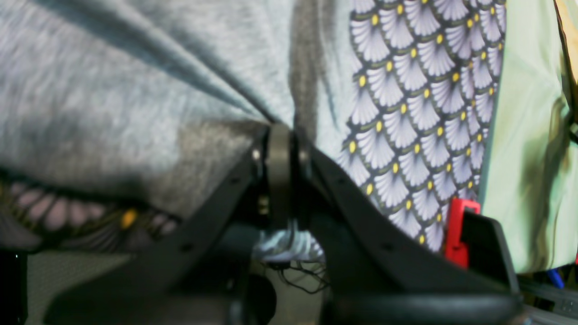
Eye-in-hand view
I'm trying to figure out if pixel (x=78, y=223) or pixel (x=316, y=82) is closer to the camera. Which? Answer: Pixel (x=78, y=223) is closer to the camera.
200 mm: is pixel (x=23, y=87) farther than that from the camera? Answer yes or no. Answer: No
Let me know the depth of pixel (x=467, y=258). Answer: Its depth is about 192 mm.
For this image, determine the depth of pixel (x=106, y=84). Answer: About 88 mm.
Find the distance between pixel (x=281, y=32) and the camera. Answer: Close to 122 mm.
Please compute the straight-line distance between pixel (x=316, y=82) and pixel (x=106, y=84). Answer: The distance is about 91 mm.
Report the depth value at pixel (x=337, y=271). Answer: About 76 mm from the camera.
